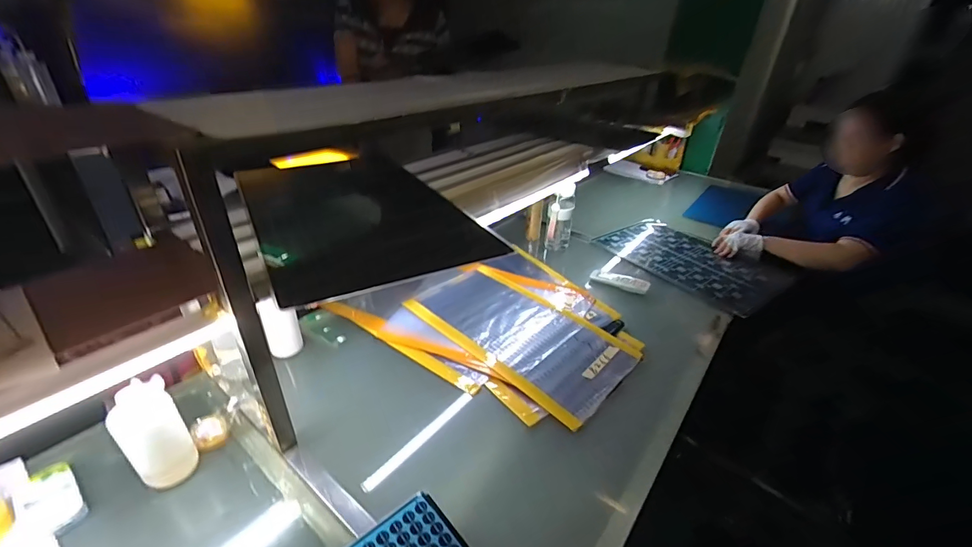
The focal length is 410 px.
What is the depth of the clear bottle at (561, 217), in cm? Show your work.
Endpoints: (565, 184), (556, 251)
True size ≈ 21.7 cm
Size in the image = √((565 − 556)² + (251 − 184)²) = 68 px
Depth = focal length × true size ÷ size in the image = 410 × 21.7 ÷ 68 = 130.8 cm
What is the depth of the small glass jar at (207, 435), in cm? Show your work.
Endpoints: (192, 437), (229, 426)
True size ≈ 6.4 cm
Size in the image = √((229 − 192)² + (437 − 426)²) = 39 px
Depth = focal length × true size ÷ size in the image = 410 × 6.4 ÷ 39 = 67.3 cm
